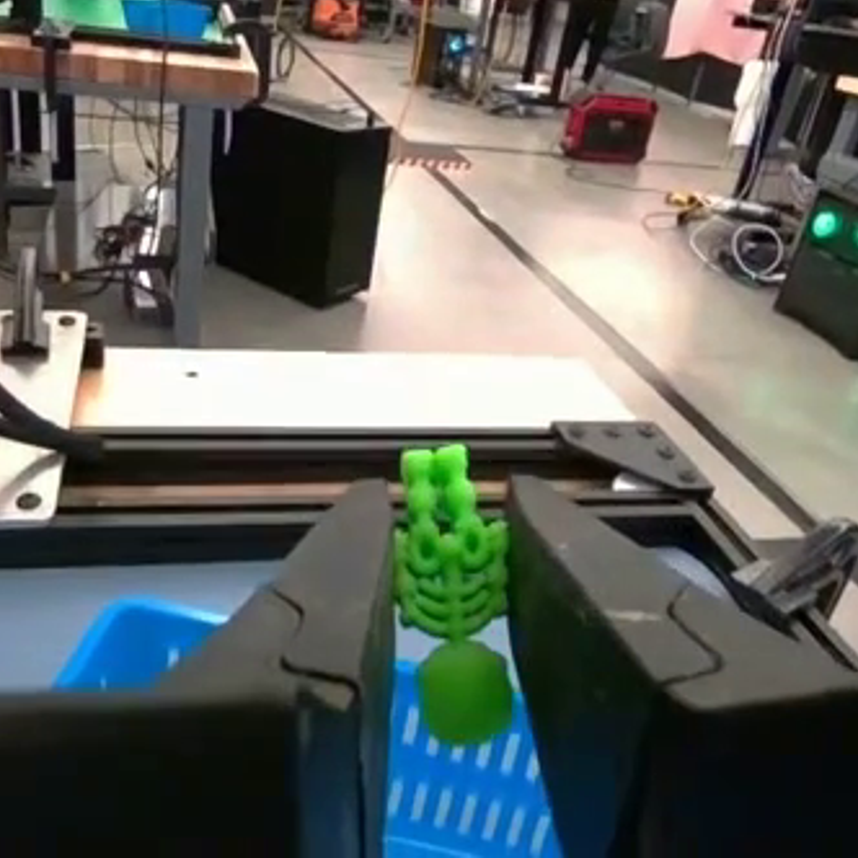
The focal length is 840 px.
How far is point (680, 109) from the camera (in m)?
5.958
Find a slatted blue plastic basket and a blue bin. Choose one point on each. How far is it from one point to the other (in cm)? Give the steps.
Slatted blue plastic basket: at (466, 792), depth ≈ 23.7 cm
Blue bin: at (174, 19), depth ≈ 159.4 cm
Difference across the image ≈ 91.4 cm
Depth difference = 159.4 - 23.7 = 135.7 cm
Total distance = √(difference across the image² + depth difference²) = √(91.4² + 135.7²) = 163.6 cm
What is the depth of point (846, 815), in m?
0.040
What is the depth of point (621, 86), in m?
5.790
